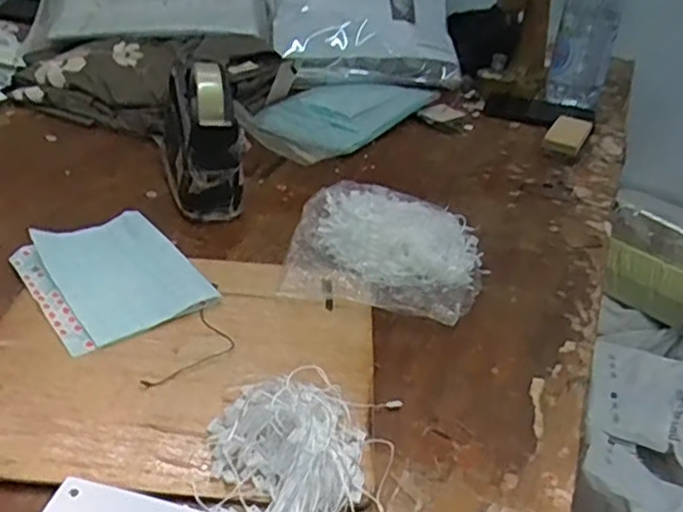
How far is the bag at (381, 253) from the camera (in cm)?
62.3
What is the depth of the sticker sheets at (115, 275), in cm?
56.9
